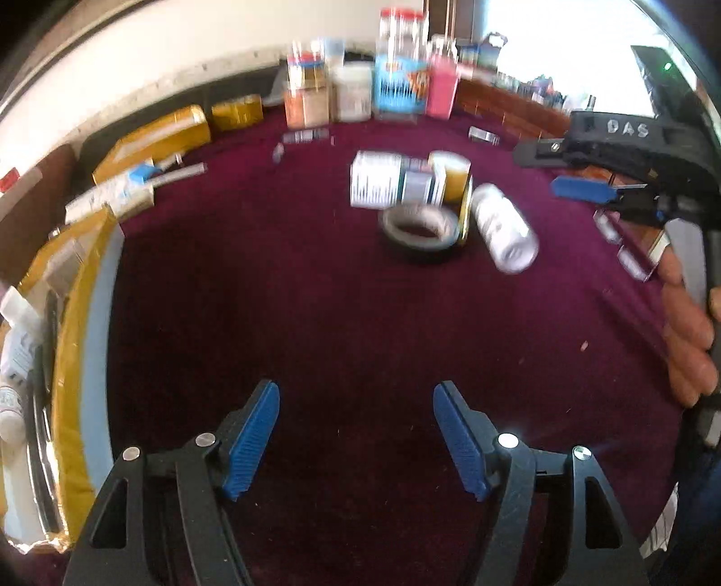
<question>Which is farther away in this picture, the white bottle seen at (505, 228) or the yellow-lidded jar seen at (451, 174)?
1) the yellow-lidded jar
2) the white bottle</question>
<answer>1) the yellow-lidded jar</answer>
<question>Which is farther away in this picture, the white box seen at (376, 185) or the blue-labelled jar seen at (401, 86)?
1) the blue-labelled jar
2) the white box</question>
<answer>1) the blue-labelled jar</answer>
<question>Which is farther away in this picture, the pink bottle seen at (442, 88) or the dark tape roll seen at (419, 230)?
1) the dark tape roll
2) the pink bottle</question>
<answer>2) the pink bottle</answer>
